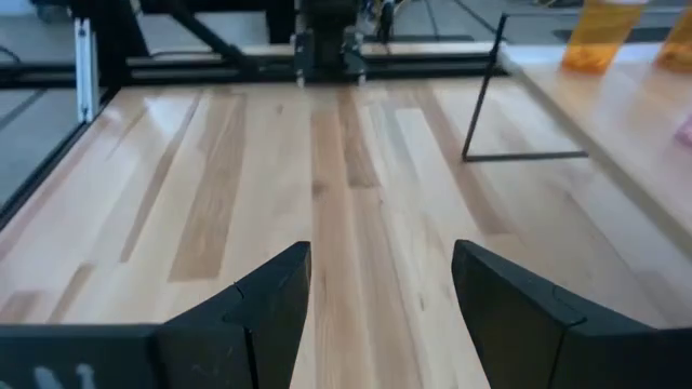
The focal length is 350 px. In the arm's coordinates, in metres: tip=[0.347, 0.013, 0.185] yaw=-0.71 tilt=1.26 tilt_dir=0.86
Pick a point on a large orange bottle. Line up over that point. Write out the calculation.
Large orange bottle: at (609, 19)
Where the gripper would land: below the picture
Error right in the picture ≈ 0.201 m
Error up in the picture ≈ 0.237 m
Picture right, in the arm's axes = (cos(yaw), sin(yaw)) = (cos(-0.71), sin(-0.71)) = (0.758, -0.652)
Picture up, in the arm's axes = (-sin(yaw), cos(yaw)) = (0.652, 0.758)
Move = error right × picture right + error up × picture up = 0.201 × (0.758, -0.652) + 0.237 × (0.652, 0.758) = (0.307, 0.049) m
New position = tip + move = (0.347, 0.013) + (0.307, 0.049) = (0.654, 0.062) m
Length of the move = √(0.307² + 0.049²) = 0.311 m
Lined up before moving (within 0.02 m)? 0.311 ≥ 0.02, so no
